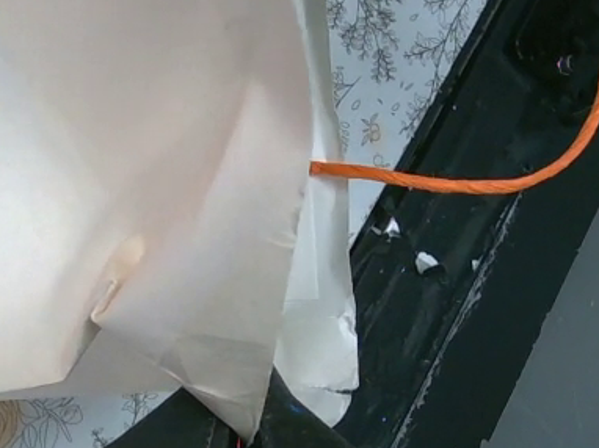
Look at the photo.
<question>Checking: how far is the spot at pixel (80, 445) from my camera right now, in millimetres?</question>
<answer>257 millimetres</answer>
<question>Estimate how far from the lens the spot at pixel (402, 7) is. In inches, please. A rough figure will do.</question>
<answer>13 inches</answer>
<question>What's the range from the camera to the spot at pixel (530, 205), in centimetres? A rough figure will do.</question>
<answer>37 centimetres</answer>
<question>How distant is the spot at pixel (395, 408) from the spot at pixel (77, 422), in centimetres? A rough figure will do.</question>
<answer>16 centimetres</answer>
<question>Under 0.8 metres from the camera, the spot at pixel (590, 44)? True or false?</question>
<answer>True</answer>
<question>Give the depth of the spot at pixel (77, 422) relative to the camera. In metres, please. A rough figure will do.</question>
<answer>0.26 metres</answer>
